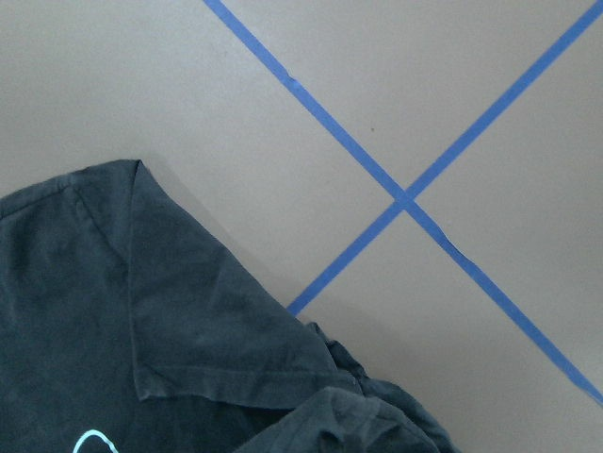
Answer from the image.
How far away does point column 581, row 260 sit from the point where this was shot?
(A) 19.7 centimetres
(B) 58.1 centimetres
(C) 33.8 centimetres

C

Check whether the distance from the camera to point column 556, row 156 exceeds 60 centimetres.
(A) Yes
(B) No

B

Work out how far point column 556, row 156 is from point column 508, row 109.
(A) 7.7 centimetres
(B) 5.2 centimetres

B

